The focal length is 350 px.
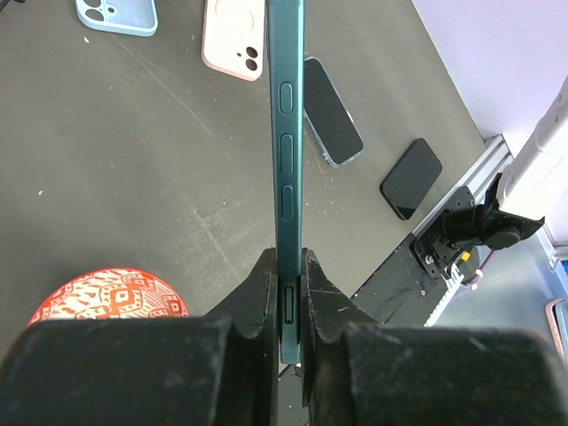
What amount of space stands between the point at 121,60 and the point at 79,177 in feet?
0.43

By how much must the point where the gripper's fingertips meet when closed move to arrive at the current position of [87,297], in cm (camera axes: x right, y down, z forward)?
(-16.3, 4.9, 12.8)

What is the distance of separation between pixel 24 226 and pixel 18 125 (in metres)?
0.09

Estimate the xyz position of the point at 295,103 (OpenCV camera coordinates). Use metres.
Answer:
(0.002, -0.026, 0.083)

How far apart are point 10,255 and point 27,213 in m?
0.04

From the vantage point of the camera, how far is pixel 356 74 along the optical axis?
21.28 inches

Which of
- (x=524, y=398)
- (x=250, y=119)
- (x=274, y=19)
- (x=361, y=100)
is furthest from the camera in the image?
(x=361, y=100)

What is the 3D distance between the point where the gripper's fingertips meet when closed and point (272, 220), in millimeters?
267

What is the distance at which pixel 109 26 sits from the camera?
1.146ft

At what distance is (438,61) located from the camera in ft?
2.21

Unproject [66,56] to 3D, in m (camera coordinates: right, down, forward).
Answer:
(-0.214, -0.151, 0.329)

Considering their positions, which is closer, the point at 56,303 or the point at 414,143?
the point at 56,303

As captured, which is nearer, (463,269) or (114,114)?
(114,114)

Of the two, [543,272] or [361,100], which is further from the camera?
[543,272]

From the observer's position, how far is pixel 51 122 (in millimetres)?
313

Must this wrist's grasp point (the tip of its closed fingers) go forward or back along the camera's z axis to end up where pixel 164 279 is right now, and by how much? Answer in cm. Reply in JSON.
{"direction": "forward", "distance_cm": 19.0}

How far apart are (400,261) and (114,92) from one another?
1.401 ft

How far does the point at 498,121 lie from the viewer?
739 millimetres

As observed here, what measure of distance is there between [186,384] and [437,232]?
0.58 m

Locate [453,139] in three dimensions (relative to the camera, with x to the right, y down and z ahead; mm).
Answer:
(312, -139, 651)

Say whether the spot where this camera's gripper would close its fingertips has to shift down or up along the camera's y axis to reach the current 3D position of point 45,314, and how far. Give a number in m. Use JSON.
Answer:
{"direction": "down", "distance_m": 0.054}

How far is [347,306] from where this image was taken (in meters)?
0.09

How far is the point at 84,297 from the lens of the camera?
275 millimetres

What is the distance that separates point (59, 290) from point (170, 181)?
150 millimetres

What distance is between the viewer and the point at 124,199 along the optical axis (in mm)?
334

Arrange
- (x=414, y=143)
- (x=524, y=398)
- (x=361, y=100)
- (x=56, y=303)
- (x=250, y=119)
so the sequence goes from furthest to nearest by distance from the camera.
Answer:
(x=414, y=143)
(x=361, y=100)
(x=250, y=119)
(x=56, y=303)
(x=524, y=398)

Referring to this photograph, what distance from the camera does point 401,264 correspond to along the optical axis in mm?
513
